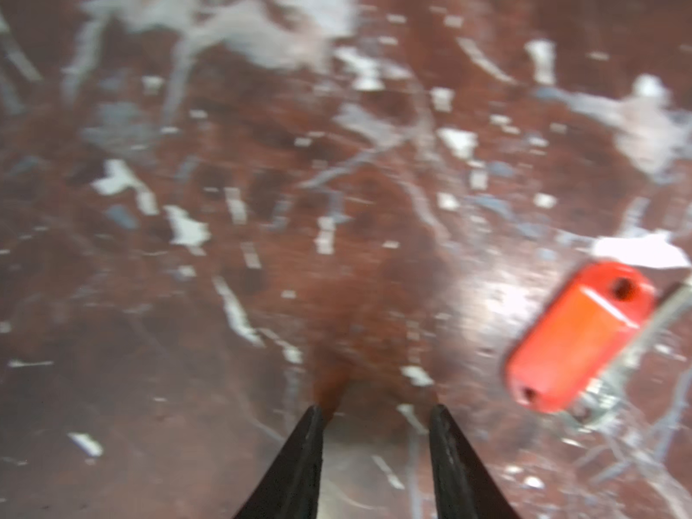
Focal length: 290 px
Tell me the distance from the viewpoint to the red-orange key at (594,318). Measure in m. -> 0.085 metres
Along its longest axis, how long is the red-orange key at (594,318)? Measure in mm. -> 50 millimetres
